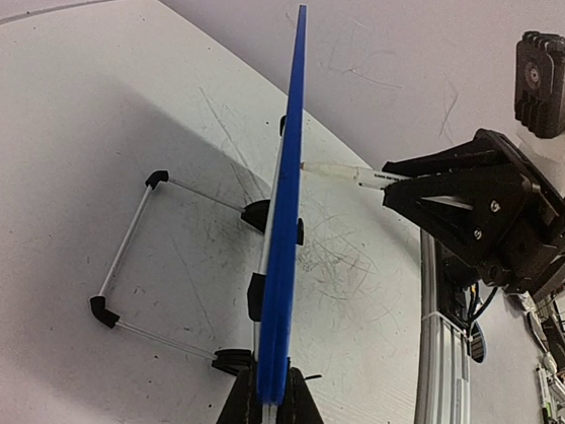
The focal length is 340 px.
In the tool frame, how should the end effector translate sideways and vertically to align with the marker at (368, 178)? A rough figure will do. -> right 5 cm; up 2 cm
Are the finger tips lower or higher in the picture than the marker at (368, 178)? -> lower
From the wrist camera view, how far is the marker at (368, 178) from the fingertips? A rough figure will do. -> 12 cm
